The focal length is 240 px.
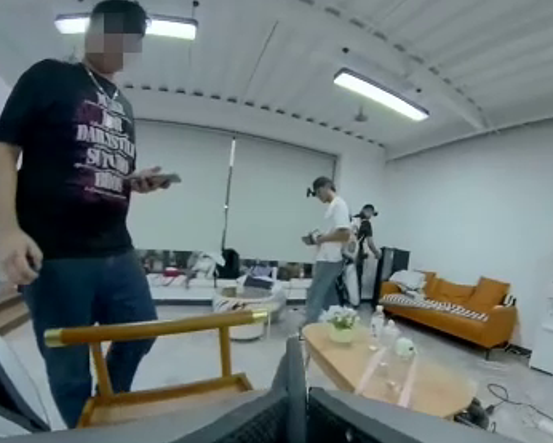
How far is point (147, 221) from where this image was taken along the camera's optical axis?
325.9cm

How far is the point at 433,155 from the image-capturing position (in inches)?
132.54

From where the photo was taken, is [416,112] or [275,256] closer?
[416,112]

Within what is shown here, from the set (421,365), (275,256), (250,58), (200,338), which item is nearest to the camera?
(421,365)

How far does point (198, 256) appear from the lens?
3443 mm

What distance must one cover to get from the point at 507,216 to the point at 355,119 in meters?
2.166

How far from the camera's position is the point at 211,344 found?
6.441 ft

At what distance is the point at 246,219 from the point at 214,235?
0.536m

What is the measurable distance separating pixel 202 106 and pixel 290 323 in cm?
318.6

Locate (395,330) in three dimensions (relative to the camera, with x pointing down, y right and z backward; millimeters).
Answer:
(451, 511, -885)

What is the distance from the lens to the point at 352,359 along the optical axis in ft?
3.113

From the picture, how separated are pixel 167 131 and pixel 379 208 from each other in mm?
3666

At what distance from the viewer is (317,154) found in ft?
13.462

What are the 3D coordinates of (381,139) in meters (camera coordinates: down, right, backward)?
(-1.476, 1.780, -4.015)

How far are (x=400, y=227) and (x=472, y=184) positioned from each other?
1.404 meters

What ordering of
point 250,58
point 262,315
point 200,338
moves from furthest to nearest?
point 250,58 > point 200,338 > point 262,315

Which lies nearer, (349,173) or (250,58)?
(250,58)

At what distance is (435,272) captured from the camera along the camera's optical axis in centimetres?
302.5

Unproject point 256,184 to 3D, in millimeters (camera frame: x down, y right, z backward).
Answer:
(-568, -306, -3772)

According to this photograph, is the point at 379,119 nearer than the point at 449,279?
No

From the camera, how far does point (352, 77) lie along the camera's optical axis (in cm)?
205.0

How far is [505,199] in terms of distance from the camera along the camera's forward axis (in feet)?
7.307

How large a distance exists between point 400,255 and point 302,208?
5.693 ft
